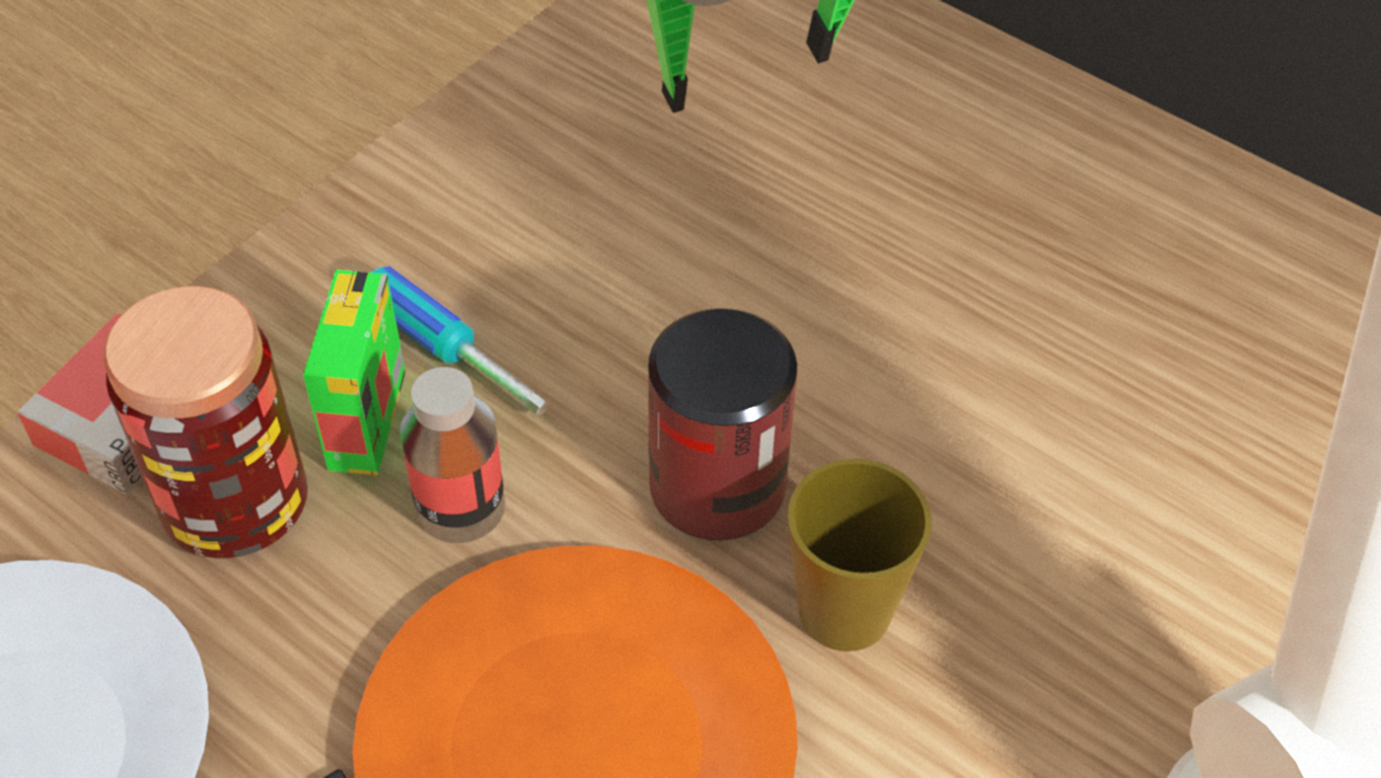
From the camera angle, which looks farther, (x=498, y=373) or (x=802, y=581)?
(x=498, y=373)

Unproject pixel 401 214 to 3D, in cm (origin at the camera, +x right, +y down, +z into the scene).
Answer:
(-17.7, -10.7, 106.7)

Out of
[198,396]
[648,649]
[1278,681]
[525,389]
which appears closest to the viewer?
[1278,681]

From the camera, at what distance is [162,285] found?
194.5 cm

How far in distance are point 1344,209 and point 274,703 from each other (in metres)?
0.702

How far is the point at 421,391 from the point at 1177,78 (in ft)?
1.794

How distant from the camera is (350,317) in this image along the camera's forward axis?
0.905 meters

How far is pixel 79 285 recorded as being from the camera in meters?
1.943

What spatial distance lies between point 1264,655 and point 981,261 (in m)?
0.292

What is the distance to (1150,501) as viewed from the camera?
3.097ft

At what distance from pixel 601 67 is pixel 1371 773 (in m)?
0.678

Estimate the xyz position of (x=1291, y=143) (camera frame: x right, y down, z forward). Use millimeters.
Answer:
(374, -153, 1085)

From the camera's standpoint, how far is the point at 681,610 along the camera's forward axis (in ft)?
2.904

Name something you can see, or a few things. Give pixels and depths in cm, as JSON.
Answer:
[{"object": "jar", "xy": [206, 421], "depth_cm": 82.2}, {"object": "bottle", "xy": [452, 458], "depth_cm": 86.6}]

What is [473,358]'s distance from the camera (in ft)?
3.204

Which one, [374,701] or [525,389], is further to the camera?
[525,389]

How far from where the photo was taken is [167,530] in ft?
2.983

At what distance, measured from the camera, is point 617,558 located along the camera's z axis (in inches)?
35.47
